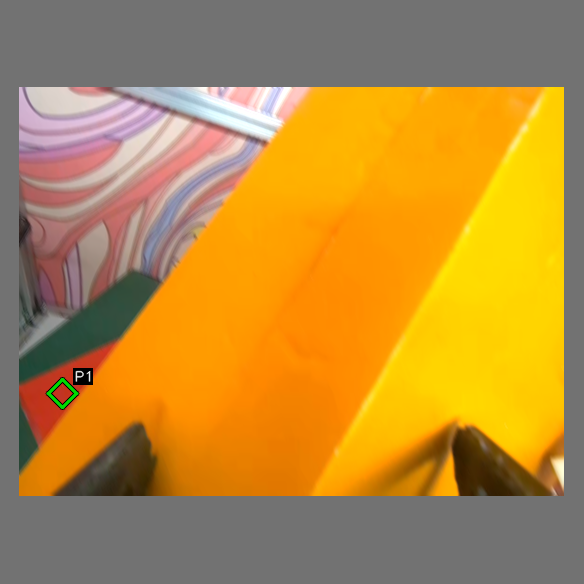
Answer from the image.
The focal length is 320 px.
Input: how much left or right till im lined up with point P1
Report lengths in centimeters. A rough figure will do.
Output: Left 23 cm
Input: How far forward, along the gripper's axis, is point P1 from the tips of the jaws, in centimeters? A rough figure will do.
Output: 16 cm
